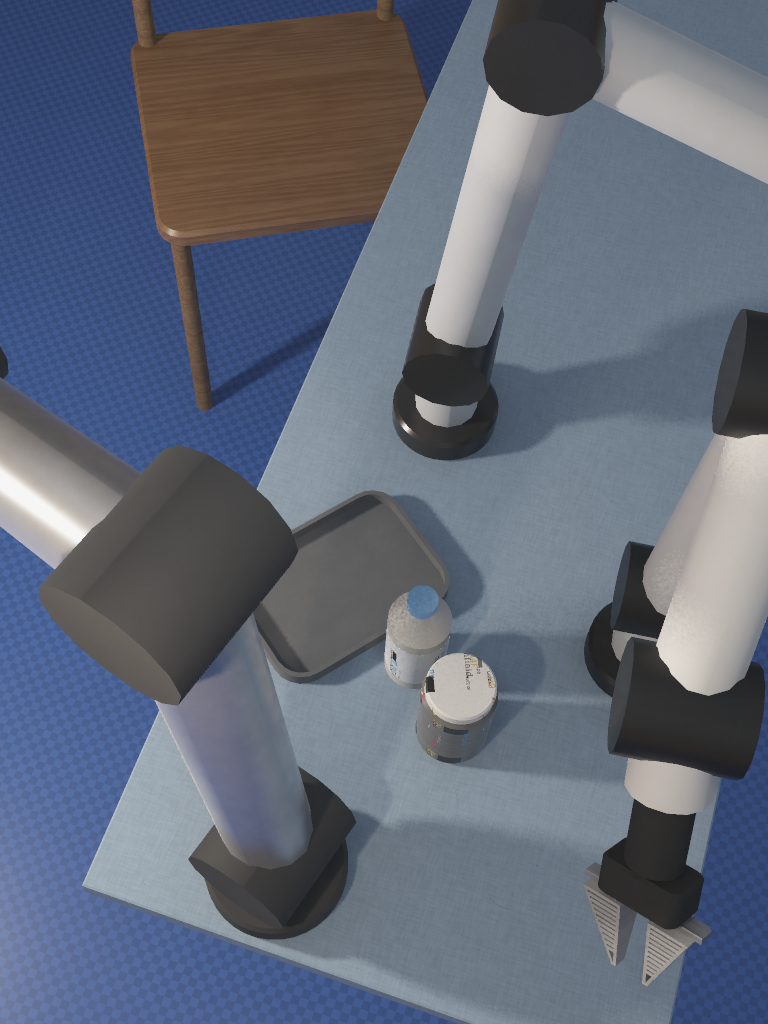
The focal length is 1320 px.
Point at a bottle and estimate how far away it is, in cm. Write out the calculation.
Location: (416, 635)
Edges: (386, 633), (448, 640)
Span in pixels = √((448 - 386)² + (640 - 633)²) = 62 px
Actual span ≈ 6.1 cm
Depth = focal length × actual span / span in pixels = 1320 × 6.1 / 62 = 129.9 cm
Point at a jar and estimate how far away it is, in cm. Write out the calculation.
Location: (456, 708)
Edges: (419, 702), (493, 714)
Span in pixels = √((493 - 419)² + (714 - 702)²) = 75 px
Actual span ≈ 7.1 cm
Depth = focal length × actual span / span in pixels = 1320 × 7.1 / 75 = 125.0 cm
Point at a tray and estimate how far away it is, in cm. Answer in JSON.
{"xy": [344, 585], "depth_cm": 142.6}
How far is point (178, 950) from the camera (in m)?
1.839
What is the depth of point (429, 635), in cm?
127.6
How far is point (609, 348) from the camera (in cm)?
159.7
